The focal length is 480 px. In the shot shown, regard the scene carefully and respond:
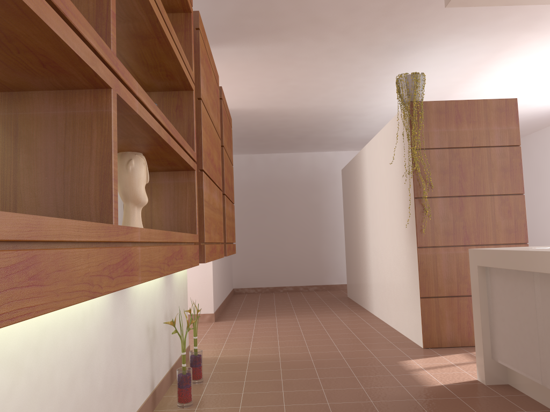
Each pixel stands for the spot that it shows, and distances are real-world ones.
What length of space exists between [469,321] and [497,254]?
140cm

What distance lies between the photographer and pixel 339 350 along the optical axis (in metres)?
3.82

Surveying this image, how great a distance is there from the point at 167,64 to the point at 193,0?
66.3 inches

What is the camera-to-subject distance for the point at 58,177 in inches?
35.9

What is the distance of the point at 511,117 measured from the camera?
3923mm

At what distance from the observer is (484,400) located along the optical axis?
8.34ft

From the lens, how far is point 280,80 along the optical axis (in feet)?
15.6

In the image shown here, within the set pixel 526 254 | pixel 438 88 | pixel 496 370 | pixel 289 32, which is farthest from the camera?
pixel 438 88

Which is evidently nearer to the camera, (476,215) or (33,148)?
(33,148)

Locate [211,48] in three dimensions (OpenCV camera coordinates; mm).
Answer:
(-520, -1299, 3926)

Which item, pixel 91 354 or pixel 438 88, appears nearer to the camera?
pixel 91 354

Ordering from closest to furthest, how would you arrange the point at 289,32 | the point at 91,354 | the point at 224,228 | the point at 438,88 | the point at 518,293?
the point at 91,354
the point at 518,293
the point at 224,228
the point at 289,32
the point at 438,88

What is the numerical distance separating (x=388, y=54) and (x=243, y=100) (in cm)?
179

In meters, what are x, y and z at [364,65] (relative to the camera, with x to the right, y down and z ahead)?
(0.83, -1.31, 4.43)

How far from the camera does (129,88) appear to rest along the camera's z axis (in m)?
1.06

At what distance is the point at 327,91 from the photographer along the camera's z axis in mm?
5166

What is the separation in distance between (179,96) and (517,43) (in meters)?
3.35

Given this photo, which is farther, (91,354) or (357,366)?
(357,366)

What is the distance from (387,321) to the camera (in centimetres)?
492

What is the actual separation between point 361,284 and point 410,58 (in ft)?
10.0

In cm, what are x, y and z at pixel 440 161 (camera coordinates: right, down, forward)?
(135, -36, 388)

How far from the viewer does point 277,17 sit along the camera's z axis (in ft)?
11.2

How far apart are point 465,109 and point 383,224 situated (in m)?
1.50
